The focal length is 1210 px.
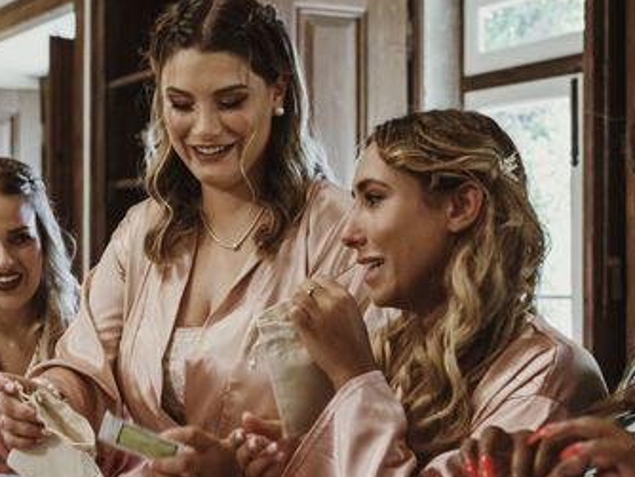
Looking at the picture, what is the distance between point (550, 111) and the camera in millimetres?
4528

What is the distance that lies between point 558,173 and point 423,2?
0.85m

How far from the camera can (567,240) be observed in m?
4.49

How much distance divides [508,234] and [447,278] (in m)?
0.09

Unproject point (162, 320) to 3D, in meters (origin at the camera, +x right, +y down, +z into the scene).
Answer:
(-0.24, 0.13, 1.86)

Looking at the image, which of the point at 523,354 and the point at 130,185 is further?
the point at 130,185

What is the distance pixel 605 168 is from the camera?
2681 mm

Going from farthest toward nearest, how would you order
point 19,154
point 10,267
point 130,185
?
point 19,154 > point 130,185 > point 10,267

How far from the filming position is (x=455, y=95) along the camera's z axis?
15.5 feet

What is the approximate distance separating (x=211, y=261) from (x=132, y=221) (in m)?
0.18

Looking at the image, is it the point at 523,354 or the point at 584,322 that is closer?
the point at 523,354

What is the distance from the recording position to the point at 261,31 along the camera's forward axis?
1.86 m

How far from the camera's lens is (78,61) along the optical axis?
4.78 m

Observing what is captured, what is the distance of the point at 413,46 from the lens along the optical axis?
4.59 meters

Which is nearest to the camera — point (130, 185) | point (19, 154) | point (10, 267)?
point (10, 267)

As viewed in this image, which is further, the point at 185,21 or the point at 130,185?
the point at 130,185

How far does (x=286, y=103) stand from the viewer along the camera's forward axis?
1.91 meters

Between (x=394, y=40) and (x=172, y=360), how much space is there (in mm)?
2286

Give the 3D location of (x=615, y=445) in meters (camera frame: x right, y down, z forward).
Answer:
(0.22, 0.15, 0.92)

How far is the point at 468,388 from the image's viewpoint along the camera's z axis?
138 centimetres

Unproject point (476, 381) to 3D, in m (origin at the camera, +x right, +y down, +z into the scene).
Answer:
(0.18, 0.16, 1.38)

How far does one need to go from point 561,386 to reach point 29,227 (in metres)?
1.48

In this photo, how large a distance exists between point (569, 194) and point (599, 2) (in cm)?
180
